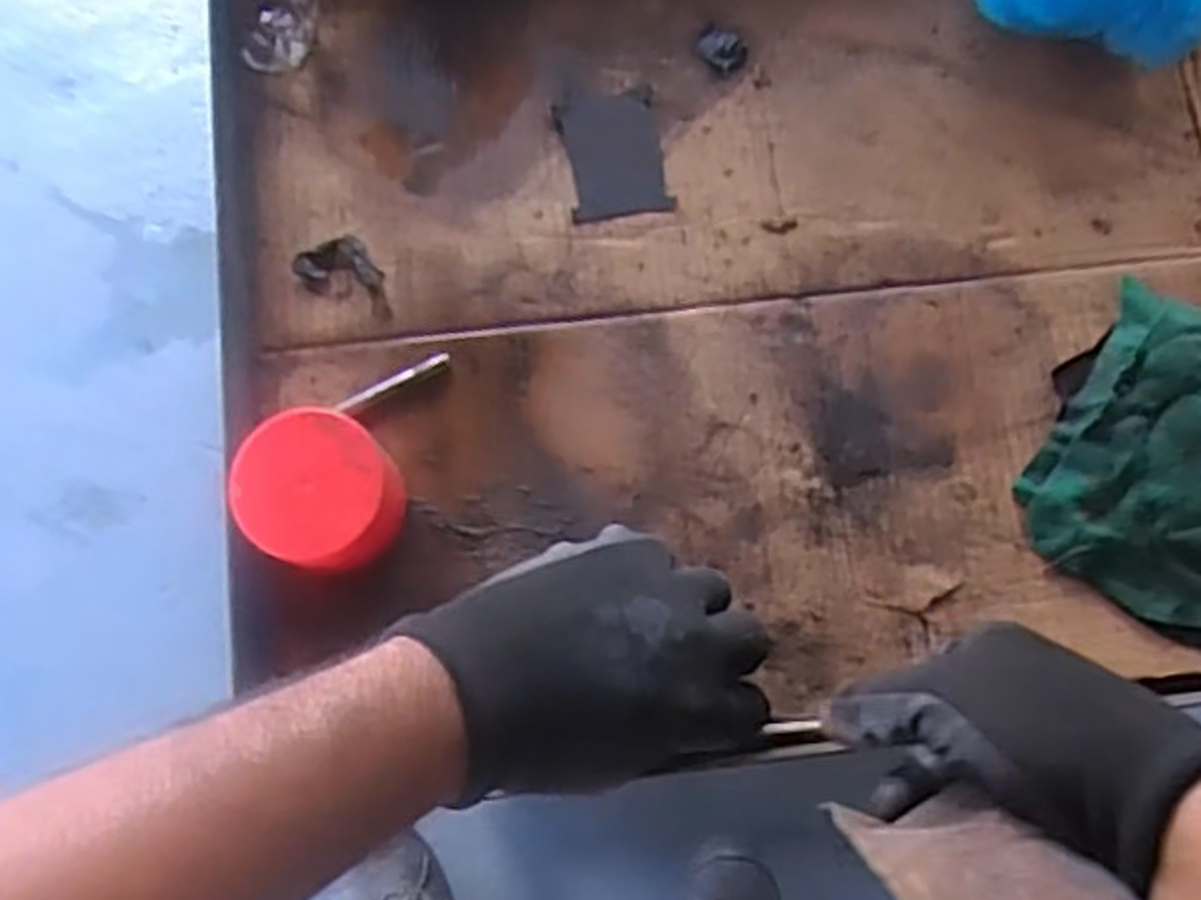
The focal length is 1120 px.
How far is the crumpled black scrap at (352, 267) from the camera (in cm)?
53.2
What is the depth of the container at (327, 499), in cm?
47.7
